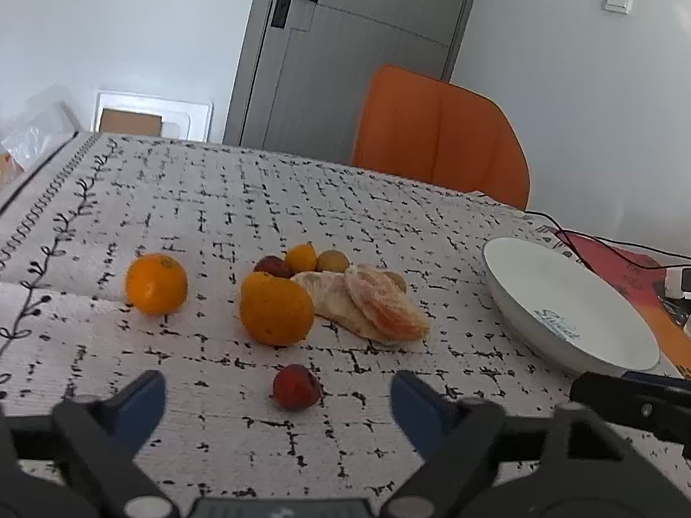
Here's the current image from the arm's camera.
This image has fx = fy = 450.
If this photo were rotated 180 degrees, would the white plate at x=568, y=312 end up left of centre?
a. no
b. yes

b

In a Cartesian frame with y pointing up over the image, would subtracting the y of the small red fruit at x=296, y=387 from the y of the peeled citrus give a positive or negative number?
a. negative
b. positive

b

I want a half-size crop that excludes the part of the white plate at x=568, y=312. Which half do I discard, left or right?
a. right
b. left

a

